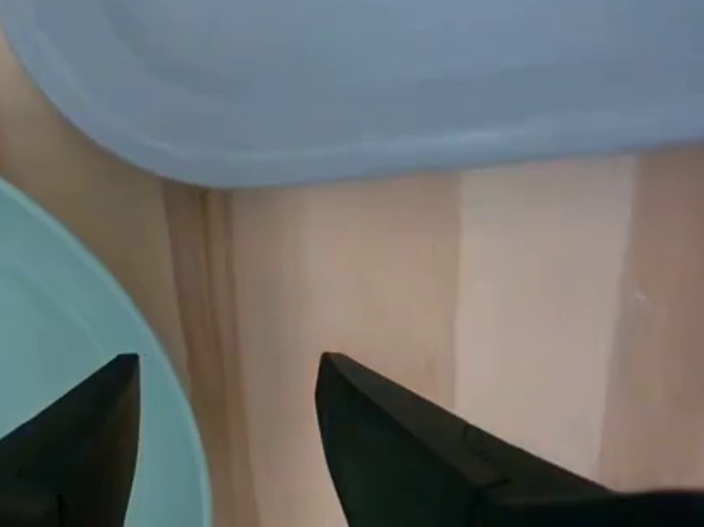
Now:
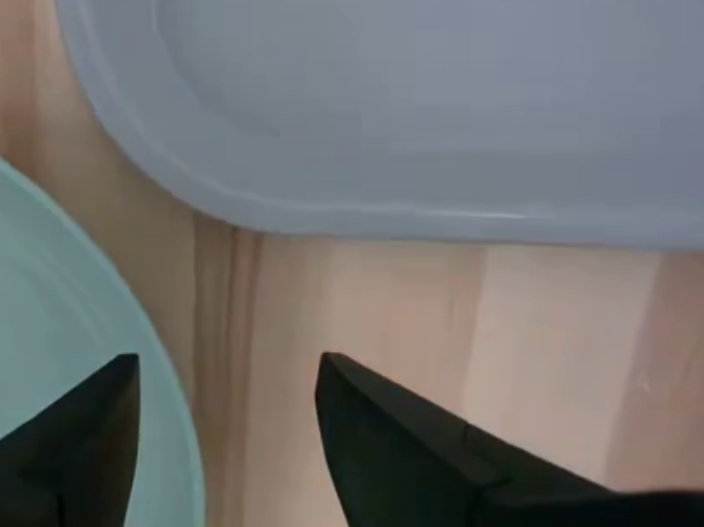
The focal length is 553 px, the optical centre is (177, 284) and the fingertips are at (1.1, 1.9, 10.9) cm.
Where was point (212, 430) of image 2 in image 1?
[211, 409]
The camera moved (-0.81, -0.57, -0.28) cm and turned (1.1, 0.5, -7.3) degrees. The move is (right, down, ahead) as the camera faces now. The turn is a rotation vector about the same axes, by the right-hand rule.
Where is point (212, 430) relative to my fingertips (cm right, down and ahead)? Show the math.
Same point in image 1: (211, 409)
Lens distortion: small
Without the rotation = (211, 409) rotated by (-1.1, -0.5, 7.3) degrees = (189, 423)
Shift in x = 189 - 212 = -23 px
Pixels from centre = 189 - 177 = 12 px
Depth = (focal length · move right - pixels from centre · move ahead) / shift = (553 · (-0.81) - 12 · (-0.28)) / (-23) = (-447.93 - (-3.36)) / (-23) = -444.57 / (-23) = 19.3 cm
Right of the camera = (x - centre x) · depth / focal length = (212 - 177) · 19.3 / 553 = 1.2 cm
Down from the camera = (y - centre y) · depth / focal length = (430 - 284) · 19.3 / 553 = 5.1 cm
Offset = (right, down, depth) - fingertips = (1.2, 5.1, 19.3) - (1.1, 1.9, 10.9) = (0.1, 3.2, 8.4) cm
If I closed now, would that point be between the fingertips? no
